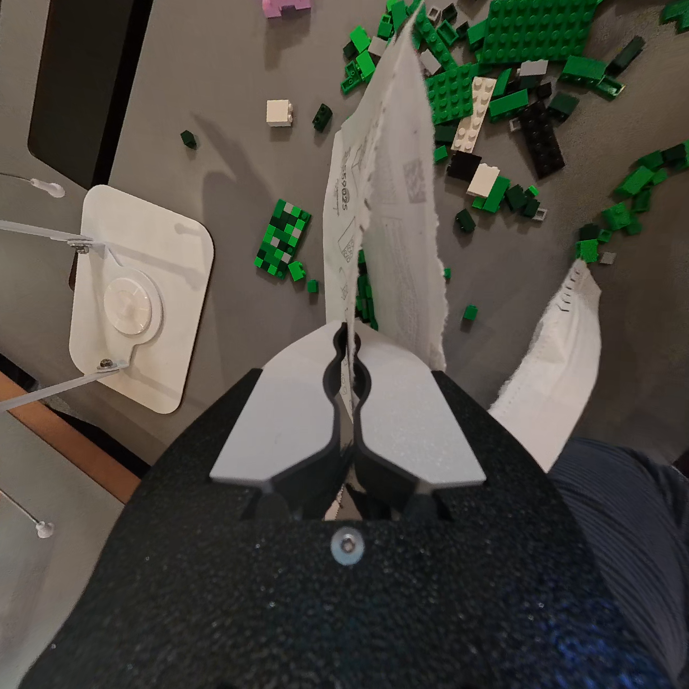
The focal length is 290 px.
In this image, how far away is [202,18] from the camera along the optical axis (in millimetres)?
252

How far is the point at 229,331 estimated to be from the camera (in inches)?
12.09

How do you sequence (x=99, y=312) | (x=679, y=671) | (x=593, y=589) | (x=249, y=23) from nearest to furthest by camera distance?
(x=593, y=589) < (x=679, y=671) < (x=249, y=23) < (x=99, y=312)

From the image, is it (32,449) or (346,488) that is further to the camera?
(32,449)

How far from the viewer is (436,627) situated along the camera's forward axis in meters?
0.041

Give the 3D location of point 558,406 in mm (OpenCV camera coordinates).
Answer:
(94, 27, 126)

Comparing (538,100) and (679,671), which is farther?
(538,100)

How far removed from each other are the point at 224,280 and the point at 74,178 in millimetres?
209

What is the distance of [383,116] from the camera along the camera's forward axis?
0.287ft

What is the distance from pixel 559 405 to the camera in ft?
0.415

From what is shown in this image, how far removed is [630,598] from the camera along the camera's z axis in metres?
0.185

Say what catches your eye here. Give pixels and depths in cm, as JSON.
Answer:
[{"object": "torn paper bag", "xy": [388, 209], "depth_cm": 9.8}, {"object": "bricks", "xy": [529, 33], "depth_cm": 19.3}]

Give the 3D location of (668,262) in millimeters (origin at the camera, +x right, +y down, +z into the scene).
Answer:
(230, -58, 206)

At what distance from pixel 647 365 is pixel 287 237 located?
1.015 ft

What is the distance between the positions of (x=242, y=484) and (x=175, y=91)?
36.6cm

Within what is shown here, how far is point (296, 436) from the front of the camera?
0.240ft

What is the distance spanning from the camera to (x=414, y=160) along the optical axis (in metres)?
0.085

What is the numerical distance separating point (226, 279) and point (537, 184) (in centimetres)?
28.2
